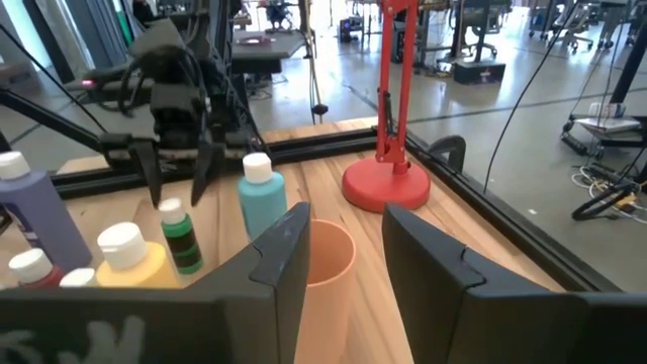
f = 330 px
1. Sorting the image centre and the green paint bottle at x=176, y=218 by x descending, which comes first, the centre or the object?
The centre
2. If the gripper slid straight sideways into the purple bottle at x=30, y=198, which side of the purple bottle at x=30, y=198, as the camera sees it, would take the hit, right or left?
Right
3. Scanning this image right to left, as in Arabic, would you reach the white cap at x=122, y=244 before or after the centre?
After
4. Would a stick that only spans the distance from the camera to the purple bottle at x=30, y=198 be long enough to touch the white cap at x=122, y=244 from the camera?
Yes
5. Which side of centre would the purple bottle at x=30, y=198 appear on in a copy of this photo wrongly mirrored left-to-right twice, right or left?
Left
6. Which of the purple bottle at x=30, y=198 or the white cap at x=122, y=244 could the wrist camera touch with a longer straight move?
The purple bottle
